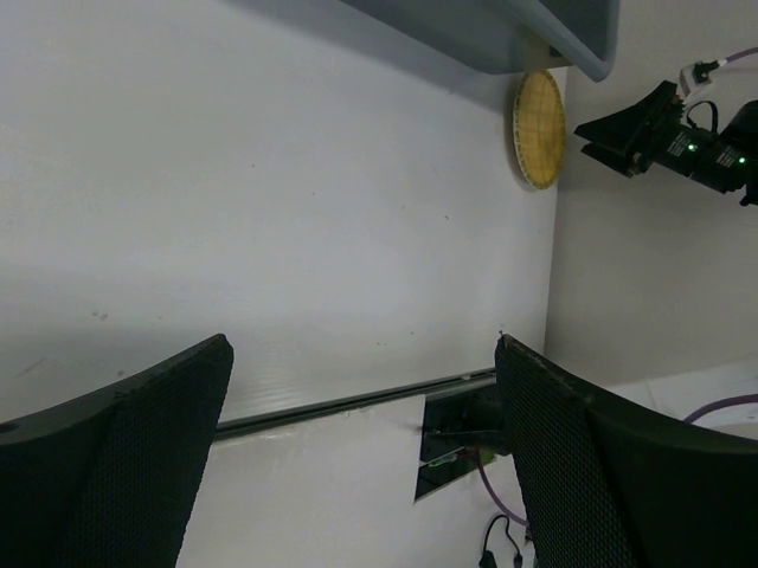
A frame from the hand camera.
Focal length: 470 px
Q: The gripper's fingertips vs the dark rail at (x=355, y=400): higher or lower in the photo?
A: higher
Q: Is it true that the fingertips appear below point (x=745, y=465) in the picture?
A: no
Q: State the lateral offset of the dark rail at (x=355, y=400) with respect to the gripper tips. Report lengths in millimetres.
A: 18 left
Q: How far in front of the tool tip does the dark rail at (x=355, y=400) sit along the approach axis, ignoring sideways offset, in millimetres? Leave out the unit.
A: 123
